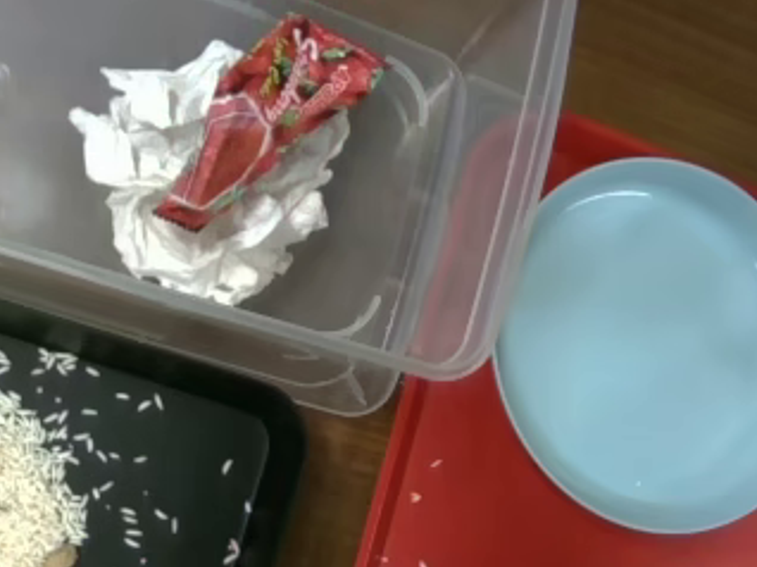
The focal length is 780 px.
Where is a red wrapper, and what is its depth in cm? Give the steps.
Position in the image: (305, 75)
Edges: (220, 81), (283, 152)
Size in pixels = sqrt((283 - 220)**2 + (152 - 81)**2) = 95 px
True size ~ 4.1 cm
Distance from the camera = focal length * true size / size in pixels = 780 * 4.1 / 95 = 33.7 cm
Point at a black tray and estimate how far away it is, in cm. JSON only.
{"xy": [184, 415], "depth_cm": 34.3}
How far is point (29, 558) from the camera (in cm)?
32.2
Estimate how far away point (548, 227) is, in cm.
38.8
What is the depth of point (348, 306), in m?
0.363
